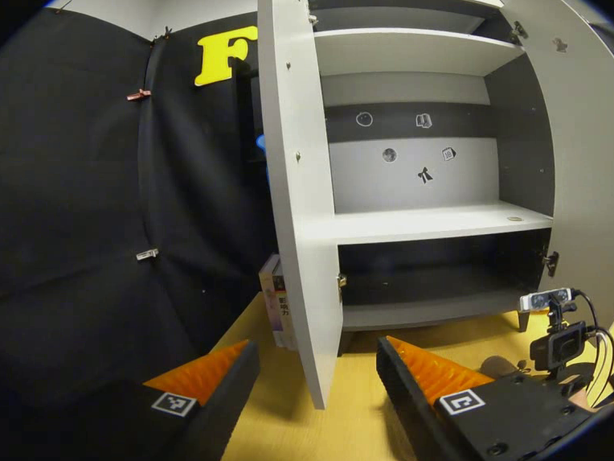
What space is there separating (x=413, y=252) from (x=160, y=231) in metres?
0.906

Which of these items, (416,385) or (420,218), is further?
(420,218)

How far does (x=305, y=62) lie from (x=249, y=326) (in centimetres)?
74.4

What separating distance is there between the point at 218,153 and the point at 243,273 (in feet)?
1.788

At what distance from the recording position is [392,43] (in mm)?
398

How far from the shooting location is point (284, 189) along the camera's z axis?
188mm

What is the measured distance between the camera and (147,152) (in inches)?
32.34

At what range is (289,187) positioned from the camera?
190 mm

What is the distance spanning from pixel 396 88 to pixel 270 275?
659 mm

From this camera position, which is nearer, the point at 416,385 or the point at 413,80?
the point at 416,385

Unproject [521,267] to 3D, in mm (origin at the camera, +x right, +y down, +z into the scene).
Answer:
(532, 110, 467)

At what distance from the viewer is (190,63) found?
783 mm

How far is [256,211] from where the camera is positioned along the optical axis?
0.936m

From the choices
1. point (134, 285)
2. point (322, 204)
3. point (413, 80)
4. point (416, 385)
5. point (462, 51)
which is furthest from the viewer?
point (134, 285)

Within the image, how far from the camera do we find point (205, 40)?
0.755m

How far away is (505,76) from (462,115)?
0.678ft

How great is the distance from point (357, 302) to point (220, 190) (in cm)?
67.9

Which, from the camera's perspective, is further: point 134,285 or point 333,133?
point 134,285

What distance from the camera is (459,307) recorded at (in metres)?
0.451

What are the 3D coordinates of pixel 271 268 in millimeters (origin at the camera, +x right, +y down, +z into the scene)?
(-87, 104, 613)

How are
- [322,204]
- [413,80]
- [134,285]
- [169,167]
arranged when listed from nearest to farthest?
[322,204] → [413,80] → [134,285] → [169,167]

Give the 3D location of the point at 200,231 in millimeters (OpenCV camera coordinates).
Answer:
(-426, 6, 965)

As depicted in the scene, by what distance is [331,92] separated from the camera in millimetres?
626
